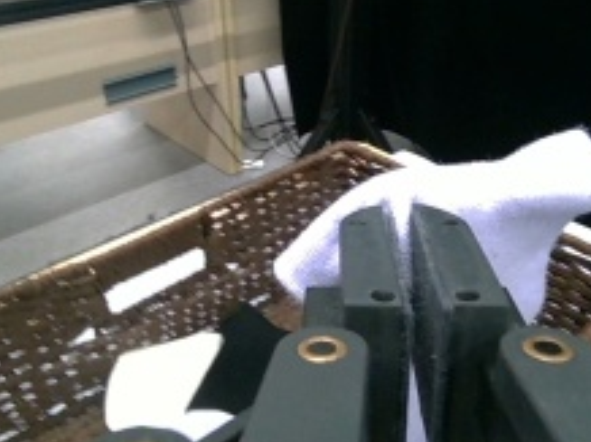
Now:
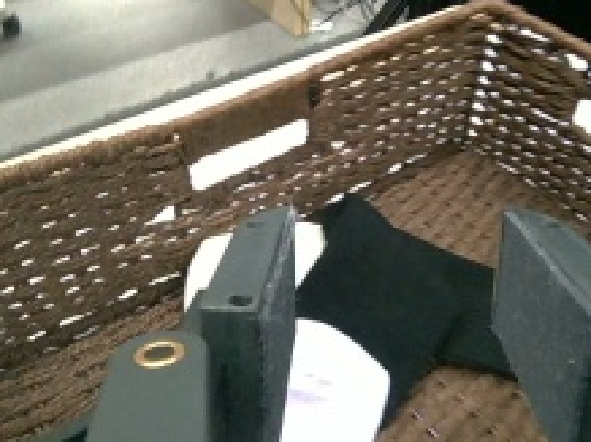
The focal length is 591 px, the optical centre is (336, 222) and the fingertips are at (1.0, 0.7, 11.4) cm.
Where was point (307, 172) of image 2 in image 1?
[208, 291]
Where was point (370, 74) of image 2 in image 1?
[252, 208]
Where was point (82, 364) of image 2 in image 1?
out of view
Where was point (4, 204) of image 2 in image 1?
out of view
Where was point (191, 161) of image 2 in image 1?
[106, 289]
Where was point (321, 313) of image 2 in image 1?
[217, 403]
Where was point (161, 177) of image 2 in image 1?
[82, 304]
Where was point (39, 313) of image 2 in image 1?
out of view
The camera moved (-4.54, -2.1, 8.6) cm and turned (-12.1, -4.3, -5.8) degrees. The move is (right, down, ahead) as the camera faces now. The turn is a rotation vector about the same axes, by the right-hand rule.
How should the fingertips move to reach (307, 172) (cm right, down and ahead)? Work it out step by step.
In image 1: (208, 291)
Lens distortion: small
Corrected for the turn = (208, 291) rotated by (12.1, 4.3, 5.8) degrees = (254, 155)
Disparity in x = 254 - 307 = -53 px
Pixels from centre = 254 - 336 = -82 px
Depth = (focal length * move right - pixels from centre * move ahead) / disparity = (591 * (-4.54) - (-82) * 8.6) / (-53) = (-2683.14 - (-705.2)) / (-53) = -1977.94 / (-53) = 37.3 cm
Right of the camera = (x - centre x) * depth / focal length = (307 - 336) * 37.3 / 591 = -1.8 cm
Down from the camera = (y - centre y) * depth / focal length = (172 - 222) * 37.3 / 591 = -3.2 cm
From the fingertips = (right, down, depth) - fingertips = (-1.8, -3.2, 37.3) - (1.0, 0.7, 11.4) = (-2.8, -3.9, 25.9) cm
Between the fingers? no
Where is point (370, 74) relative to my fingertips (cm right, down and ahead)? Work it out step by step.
In image 1: (252, 208)
Lens distortion: small
Corrected for the turn = (252, 208) rotated by (12.1, 4.3, 5.8) degrees = (303, 75)
Disparity in x = 303 - 370 = -67 px
Pixels from centre = 303 - 336 = -33 px
Depth = (focal length * move right - pixels from centre * move ahead) / disparity = (591 * (-4.54) - (-33) * 8.6) / (-67) = (-2683.14 - (-283.8)) / (-67) = -2399.34 / (-67) = 35.8 cm
Right of the camera = (x - centre x) * depth / focal length = (370 - 336) * 35.8 / 591 = 2.1 cm
Down from the camera = (y - centre y) * depth / focal length = (74 - 222) * 35.8 / 591 = -9.0 cm
From the fingertips = (right, down, depth) - fingertips = (2.1, -9.0, 35.8) - (1.0, 0.7, 11.4) = (1.1, -9.7, 24.4) cm
Between the fingers? no
